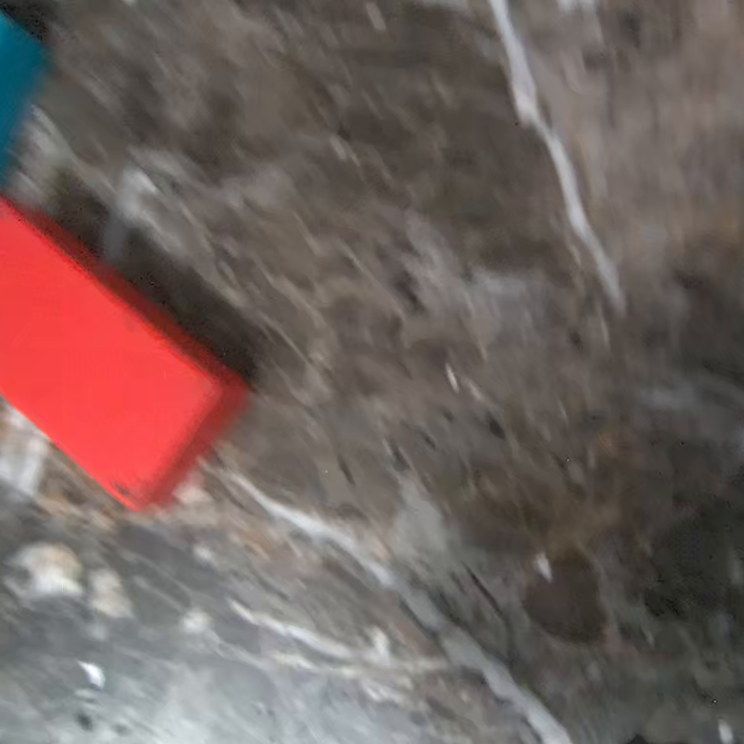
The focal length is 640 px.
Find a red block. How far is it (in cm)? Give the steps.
Pixel: (35, 315)
Edges: (20, 409), (125, 284)
Size in pixels = √((125 − 20)² + (409 − 284)²) = 163 px
True size ≈ 3.1 cm
Distance = focal length × true size / size in pixels = 640 × 3.1 / 163 = 12.2 cm
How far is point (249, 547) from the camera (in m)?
0.136
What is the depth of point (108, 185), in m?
0.141
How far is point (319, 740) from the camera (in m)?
0.133
